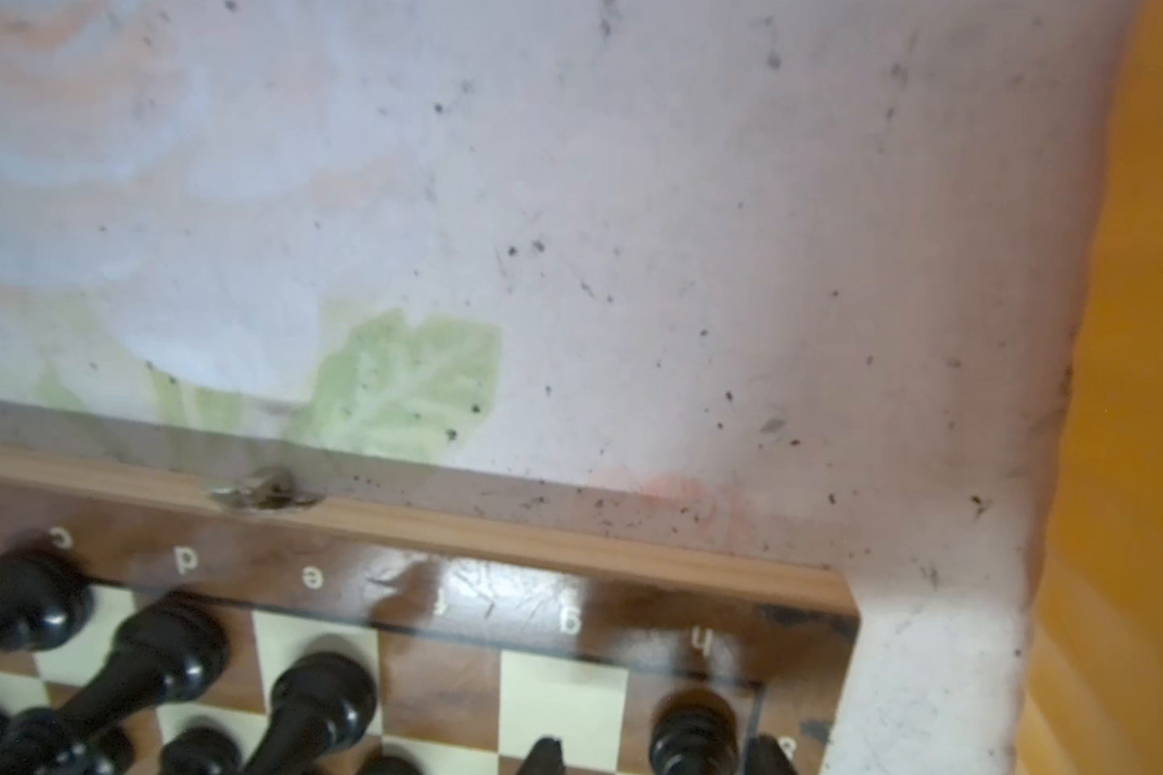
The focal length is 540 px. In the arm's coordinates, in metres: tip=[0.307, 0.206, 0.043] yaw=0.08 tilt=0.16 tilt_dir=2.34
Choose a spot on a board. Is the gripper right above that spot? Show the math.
Board: at (516, 650)
Spot straight below the gripper: (655, 700)
Offset right in the image: about -0.027 m
Offset up in the image: about 0.009 m
Image right, in the arm's axes = (cos(yaw), sin(yaw)) = (cos(0.08), sin(0.08)) = (0.997, 0.080)
Image up, in the arm's axes = (-sin(yaw), cos(yaw)) = (-0.080, 0.997)
Move = offset right * image right + offset up * image up = -0.027 * (0.997, 0.080) + 0.009 * (-0.080, 0.997) = (-0.028, 0.007) m
Target = tip + move = (0.307, 0.206) + (-0.028, 0.007) = (0.279, 0.213) m
Length of the move = sqrt((-0.028)^2 + 0.007^2) = 0.029 m
Lined up (within 0.02 m)? 0.029 >= 0.02, so no
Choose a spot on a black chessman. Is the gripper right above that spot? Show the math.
Black chessman: at (200, 754)
Spot straight below the gripper: (655, 700)
Offset right in the image: about -0.098 m
Offset up in the image: about -0.016 m
Image right, in the arm's axes = (cos(yaw), sin(yaw)) = (cos(0.08), sin(0.08)) = (0.997, 0.080)
Image up, in the arm's axes = (-sin(yaw), cos(yaw)) = (-0.080, 0.997)
Move = offset right * image right + offset up * image up = -0.098 * (0.997, 0.080) + (-0.016) * (-0.080, 0.997) = (-0.096, -0.024) m
Target = tip + move = (0.307, 0.206) + (-0.096, -0.024) = (0.211, 0.182) m
Length of the move = sqrt((-0.096)^2 + (-0.024)^2) = 0.099 m
Lined up (within 0.02 m)? 0.099 >= 0.02, so no
